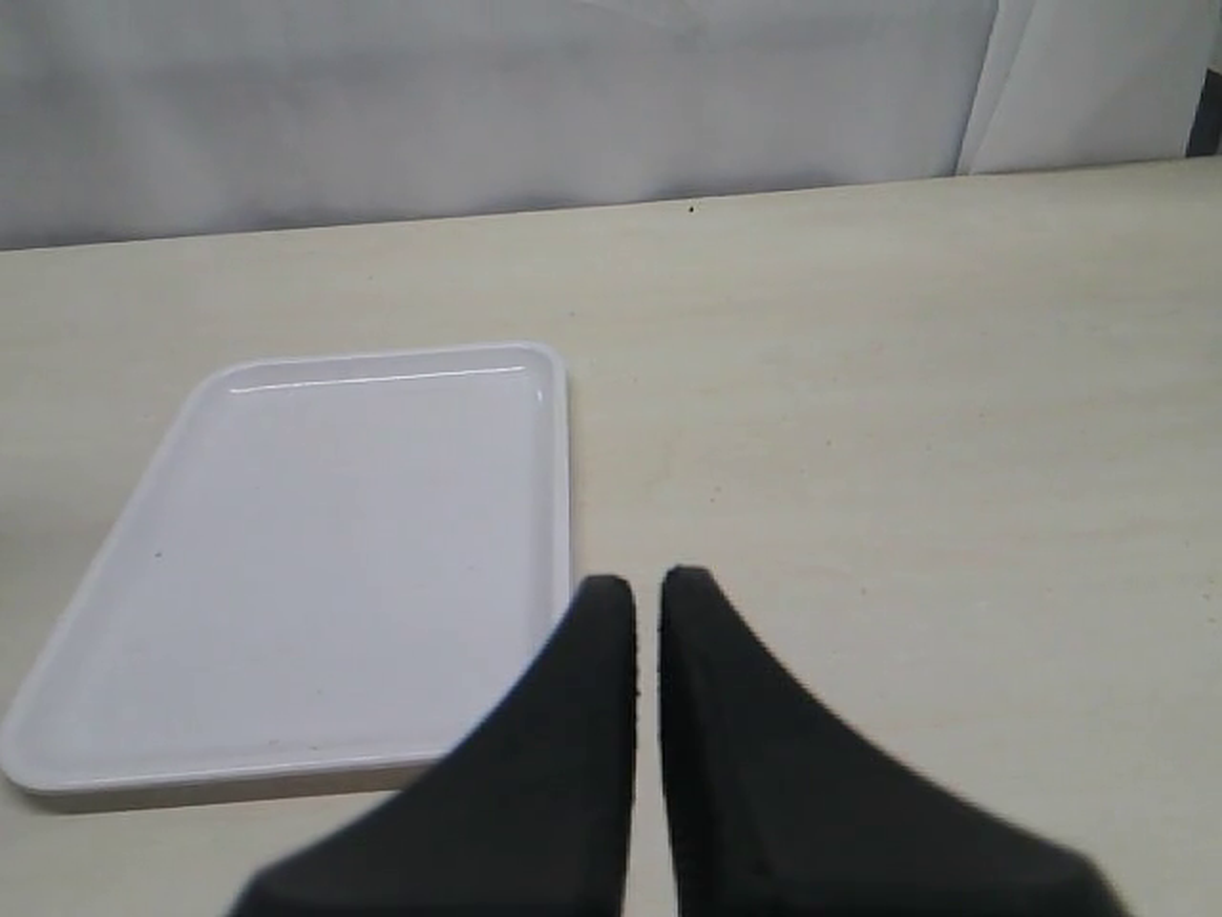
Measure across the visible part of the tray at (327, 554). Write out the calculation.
Physical size: about 20.3 cm
Edge pixels: (76, 591), (569, 557)
Apparent size = sqrt((569 - 76)^2 + (591 - 557)^2) = 494 px
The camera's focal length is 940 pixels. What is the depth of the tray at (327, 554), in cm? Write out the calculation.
Distance from the camera = focal length * physical size / apparent size = 940 * 20.3 / 494 = 38.6 cm
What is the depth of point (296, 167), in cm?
70.0
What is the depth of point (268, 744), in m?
0.333
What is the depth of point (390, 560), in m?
0.407
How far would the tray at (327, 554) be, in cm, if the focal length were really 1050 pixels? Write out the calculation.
Distance from the camera = focal length * physical size / apparent size = 1050 * 20.3 / 494 = 43.1 cm
